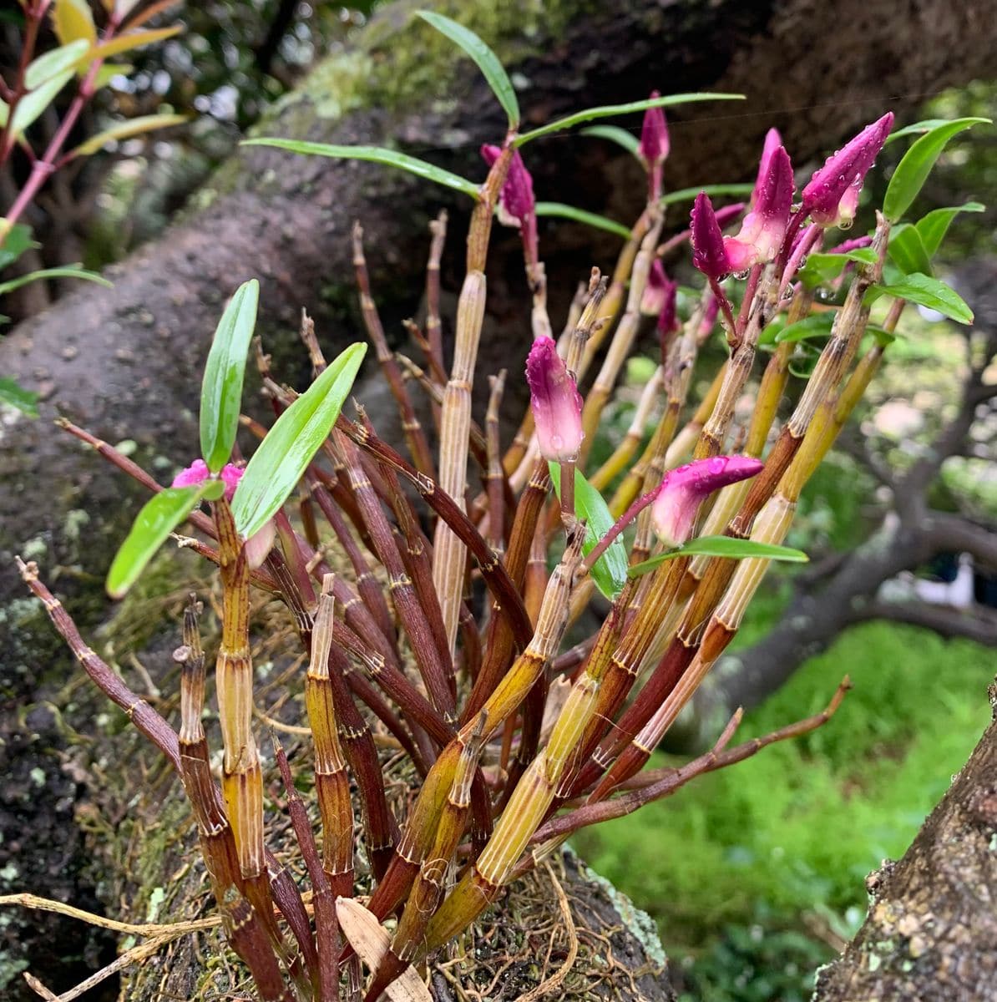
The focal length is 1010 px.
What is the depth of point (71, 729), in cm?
29.8
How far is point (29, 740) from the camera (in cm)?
29.1
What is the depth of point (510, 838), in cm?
17.5
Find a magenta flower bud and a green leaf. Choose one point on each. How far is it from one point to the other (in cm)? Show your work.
Magenta flower bud: at (765, 215), depth ≈ 17.9 cm
Green leaf: at (374, 159), depth ≈ 21.4 cm
Gap across the image ≈ 7.7 cm
Depth gap = 21.4 - 17.9 = 3.5 cm
Total distance = √(gap across the image² + depth gap²) = √(7.7² + 3.5²) = 8.5 cm
